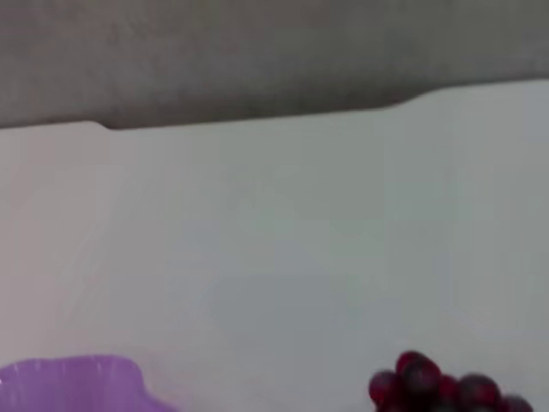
### Estimate the distance between the camera and the spot at column 277, row 299.
(A) 147.1 centimetres
(B) 38.1 centimetres
(C) 19.4 centimetres
(D) 74.9 centimetres
B

### If I'm looking through this camera, how far away is the spot at column 17, row 83?
(A) 42.4 centimetres
(B) 163.0 centimetres
(C) 66.4 centimetres
(D) 104.1 centimetres
C

### What depth does the camera see the spot at column 378, row 166 at?
(A) 91.2 centimetres
(B) 47.1 centimetres
B

